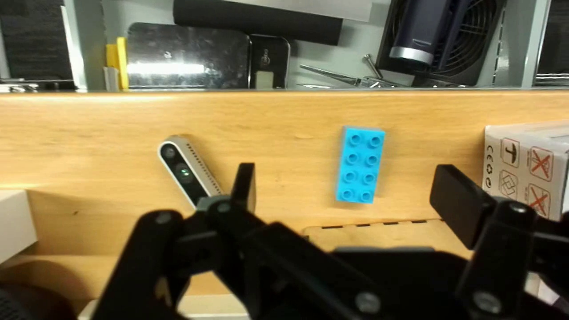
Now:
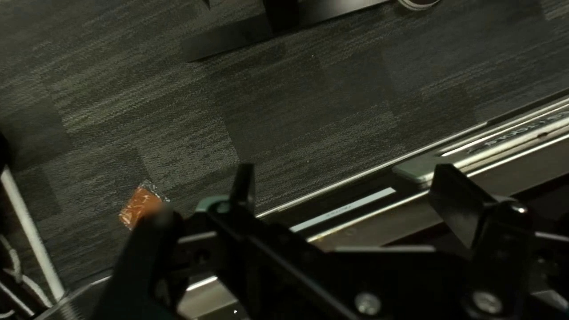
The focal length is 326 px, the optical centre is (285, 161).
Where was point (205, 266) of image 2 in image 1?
on the gripper
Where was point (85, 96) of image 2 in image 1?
out of view
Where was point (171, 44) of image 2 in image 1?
out of view
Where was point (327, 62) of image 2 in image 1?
out of view
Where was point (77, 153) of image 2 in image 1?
out of view
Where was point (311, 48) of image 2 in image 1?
out of view
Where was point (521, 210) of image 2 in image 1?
on the gripper
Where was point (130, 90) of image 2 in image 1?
out of view
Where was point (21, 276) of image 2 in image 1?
out of view
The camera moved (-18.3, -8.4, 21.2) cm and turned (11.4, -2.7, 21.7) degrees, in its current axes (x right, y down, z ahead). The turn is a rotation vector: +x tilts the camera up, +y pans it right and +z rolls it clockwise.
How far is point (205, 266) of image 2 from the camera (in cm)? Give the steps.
Match in image 1: it moves with the camera, so can't triangulate
Depth: about 11.5 cm
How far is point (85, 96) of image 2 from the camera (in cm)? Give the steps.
Match in image 1: out of view, so can't triangulate
Depth: about 103.5 cm
